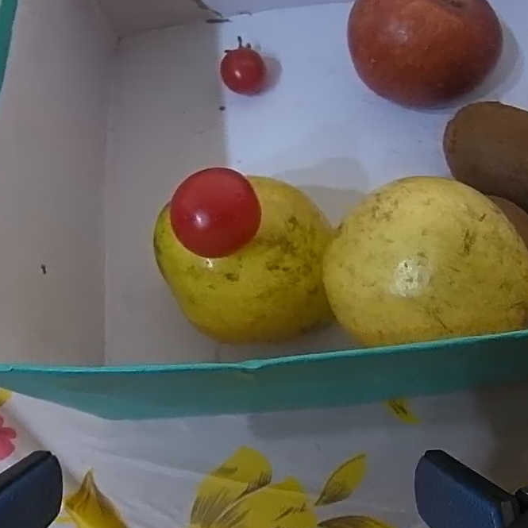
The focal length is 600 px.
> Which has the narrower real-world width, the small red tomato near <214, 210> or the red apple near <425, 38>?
small red tomato
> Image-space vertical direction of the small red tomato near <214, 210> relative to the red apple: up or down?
down
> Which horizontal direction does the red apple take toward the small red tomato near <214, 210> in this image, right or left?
left
